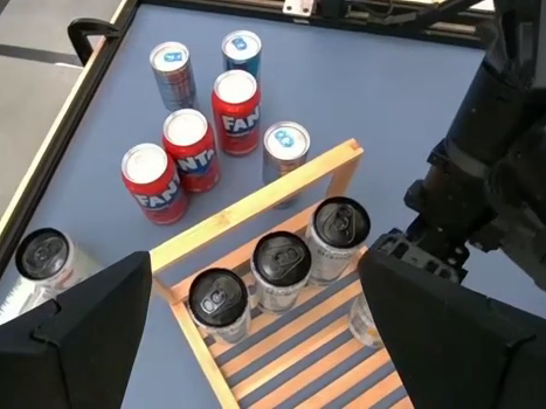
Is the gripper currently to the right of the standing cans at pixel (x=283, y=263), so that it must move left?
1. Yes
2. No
2.
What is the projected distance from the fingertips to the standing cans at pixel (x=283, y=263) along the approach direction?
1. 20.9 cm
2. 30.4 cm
1.
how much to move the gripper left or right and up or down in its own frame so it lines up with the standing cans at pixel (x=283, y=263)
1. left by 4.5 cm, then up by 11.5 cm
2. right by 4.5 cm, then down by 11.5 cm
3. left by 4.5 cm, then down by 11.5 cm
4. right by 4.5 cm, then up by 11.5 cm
2.
